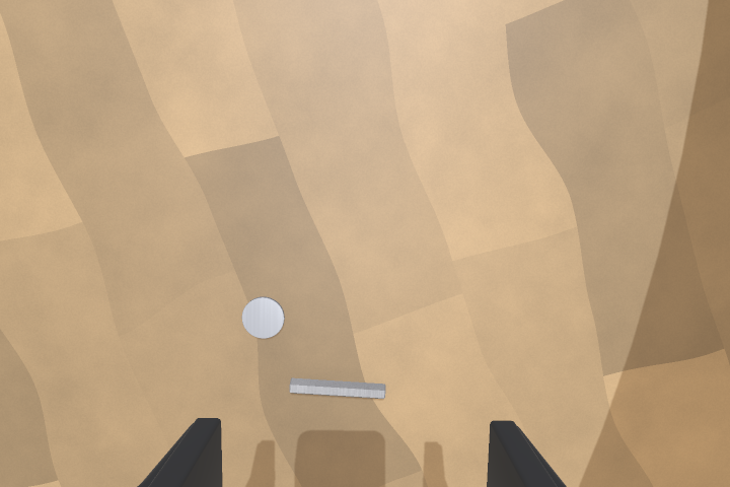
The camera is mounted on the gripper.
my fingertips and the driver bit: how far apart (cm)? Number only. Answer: 10.3
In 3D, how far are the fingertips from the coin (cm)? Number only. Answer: 11.5
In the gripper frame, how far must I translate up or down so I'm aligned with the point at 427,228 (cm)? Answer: up by 5.3
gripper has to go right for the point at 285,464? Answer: No
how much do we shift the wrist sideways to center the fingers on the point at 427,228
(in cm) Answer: right by 3.5
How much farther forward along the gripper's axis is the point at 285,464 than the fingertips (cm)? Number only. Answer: 10.6
